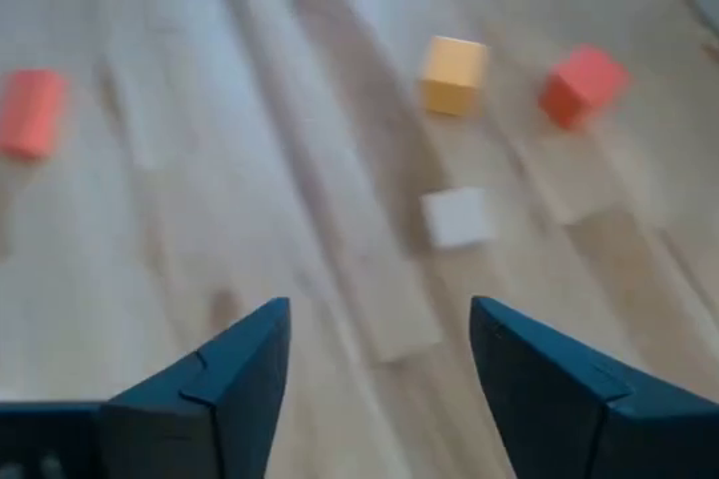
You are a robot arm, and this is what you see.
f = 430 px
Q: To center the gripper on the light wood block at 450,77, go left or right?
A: right
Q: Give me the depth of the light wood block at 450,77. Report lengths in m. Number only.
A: 0.243
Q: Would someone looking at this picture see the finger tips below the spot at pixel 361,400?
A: No.
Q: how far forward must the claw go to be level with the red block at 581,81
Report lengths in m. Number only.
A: 0.154
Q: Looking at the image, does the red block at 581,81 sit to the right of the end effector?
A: Yes.
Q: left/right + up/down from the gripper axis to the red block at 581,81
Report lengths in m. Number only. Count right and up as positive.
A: [0.118, 0.055]
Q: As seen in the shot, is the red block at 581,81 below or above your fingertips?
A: Above.
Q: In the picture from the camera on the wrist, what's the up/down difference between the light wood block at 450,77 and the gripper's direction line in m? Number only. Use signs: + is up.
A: 0.056
